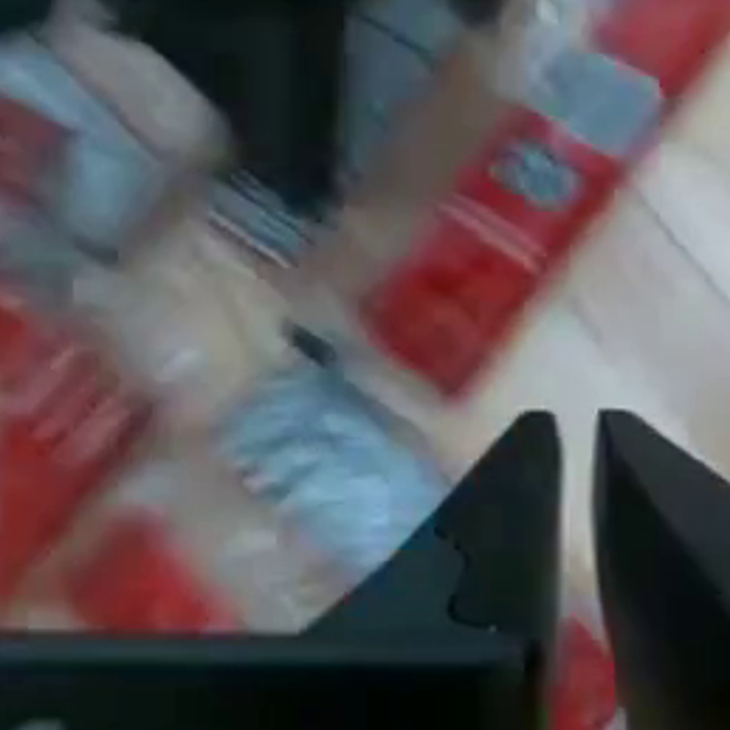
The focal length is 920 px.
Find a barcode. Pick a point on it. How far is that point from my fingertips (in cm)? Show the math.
Where the fingertips would meet: pixel (573, 449), depth ~ 10.9 cm
Barcode: pixel (601, 102), depth ~ 26.9 cm
Forward = object depth - fingertip depth = 26.9 - 10.9 = 16.0 cm
Right of the fingertips ~ 2.4 cm
Down from the fingertips ~ -7.5 cm
Straight-line distance = sqrt(forward**2 + right**2 + down**2) = sqrt(16.0**2 + 2.4**2 + (-7.5)**2) = 17.8 cm
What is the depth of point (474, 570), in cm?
6.7
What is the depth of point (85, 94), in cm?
29.7
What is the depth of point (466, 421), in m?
0.245
